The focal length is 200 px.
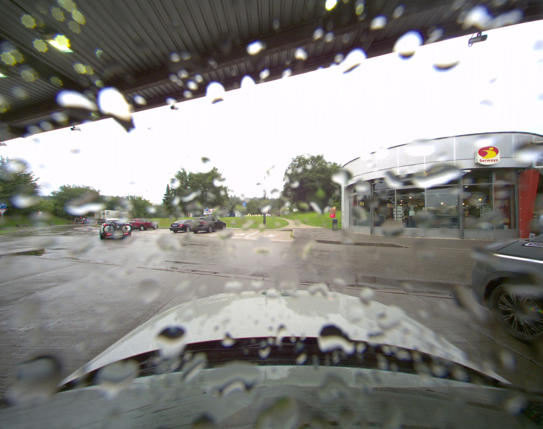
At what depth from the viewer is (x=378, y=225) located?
14.0 m

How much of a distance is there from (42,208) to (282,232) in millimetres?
62906

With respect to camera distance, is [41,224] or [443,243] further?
[41,224]

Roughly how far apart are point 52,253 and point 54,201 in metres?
62.8

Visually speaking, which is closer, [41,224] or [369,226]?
[369,226]

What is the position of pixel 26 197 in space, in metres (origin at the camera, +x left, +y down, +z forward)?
(48.56, -3.08, 39.57)

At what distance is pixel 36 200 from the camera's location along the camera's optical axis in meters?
42.8

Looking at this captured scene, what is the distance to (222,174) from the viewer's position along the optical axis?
55.9 metres

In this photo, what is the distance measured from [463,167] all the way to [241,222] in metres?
24.1

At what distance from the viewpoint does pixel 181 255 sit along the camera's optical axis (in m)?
8.03

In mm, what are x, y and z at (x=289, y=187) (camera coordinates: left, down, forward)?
(-3138, -5878, 46207)

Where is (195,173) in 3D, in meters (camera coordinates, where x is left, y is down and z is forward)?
(19.62, -9.82, 50.27)

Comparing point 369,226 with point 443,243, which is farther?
point 369,226

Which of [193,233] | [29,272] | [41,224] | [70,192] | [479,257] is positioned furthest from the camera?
[70,192]

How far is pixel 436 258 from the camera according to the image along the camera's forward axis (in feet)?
22.6

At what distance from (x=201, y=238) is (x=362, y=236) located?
10792 mm

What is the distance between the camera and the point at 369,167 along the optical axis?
1367cm

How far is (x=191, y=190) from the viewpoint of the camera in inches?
2084

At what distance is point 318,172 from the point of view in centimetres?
4115

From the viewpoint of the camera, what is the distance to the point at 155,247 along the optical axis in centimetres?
1034

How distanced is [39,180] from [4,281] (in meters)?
56.9

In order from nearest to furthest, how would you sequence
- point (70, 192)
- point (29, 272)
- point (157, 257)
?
point (29, 272) → point (157, 257) → point (70, 192)

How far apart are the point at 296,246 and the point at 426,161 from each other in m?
8.76
